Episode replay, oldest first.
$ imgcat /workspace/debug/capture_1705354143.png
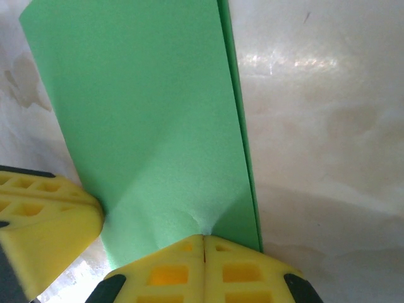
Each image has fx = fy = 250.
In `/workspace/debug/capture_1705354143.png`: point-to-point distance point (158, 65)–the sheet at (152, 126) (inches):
0.8
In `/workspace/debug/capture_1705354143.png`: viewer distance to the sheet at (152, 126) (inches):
3.4
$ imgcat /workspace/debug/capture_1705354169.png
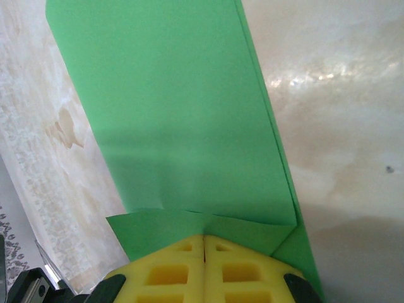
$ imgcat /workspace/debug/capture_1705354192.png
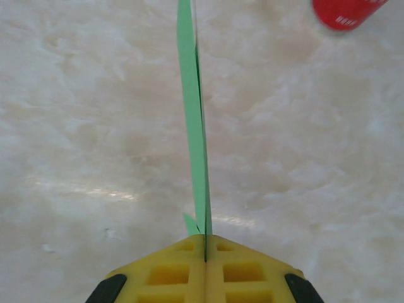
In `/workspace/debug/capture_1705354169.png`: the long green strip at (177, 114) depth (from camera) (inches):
3.1
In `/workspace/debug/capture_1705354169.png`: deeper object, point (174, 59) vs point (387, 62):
point (174, 59)
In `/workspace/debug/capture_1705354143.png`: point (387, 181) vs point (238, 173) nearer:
point (387, 181)
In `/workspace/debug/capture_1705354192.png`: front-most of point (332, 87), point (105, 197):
point (105, 197)
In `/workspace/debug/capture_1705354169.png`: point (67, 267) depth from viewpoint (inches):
15.4
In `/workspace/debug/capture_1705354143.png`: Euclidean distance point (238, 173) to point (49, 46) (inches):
3.9
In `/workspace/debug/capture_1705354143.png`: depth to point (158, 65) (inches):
3.0
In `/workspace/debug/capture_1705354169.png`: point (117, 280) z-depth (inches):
2.4
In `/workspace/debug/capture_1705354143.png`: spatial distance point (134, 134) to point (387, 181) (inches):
3.1
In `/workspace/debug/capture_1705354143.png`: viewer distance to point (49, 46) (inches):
4.2
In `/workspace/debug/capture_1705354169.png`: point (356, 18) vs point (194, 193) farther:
point (194, 193)
